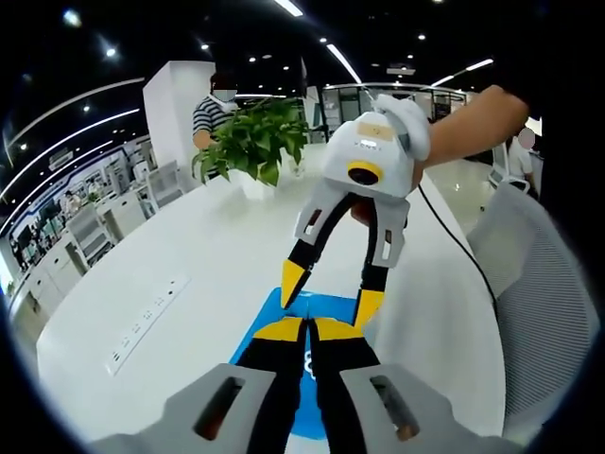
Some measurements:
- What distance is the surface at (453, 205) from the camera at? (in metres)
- Depth: 2.029 metres.
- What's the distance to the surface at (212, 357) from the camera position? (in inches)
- 8.5 inches from the camera.
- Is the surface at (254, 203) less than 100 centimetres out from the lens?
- Yes.
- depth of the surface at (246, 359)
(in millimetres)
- It's about 62 millimetres away.
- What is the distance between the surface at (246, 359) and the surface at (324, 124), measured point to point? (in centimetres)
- The distance is about 203.9 centimetres.
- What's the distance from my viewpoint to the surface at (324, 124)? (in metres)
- It's 1.785 metres away.
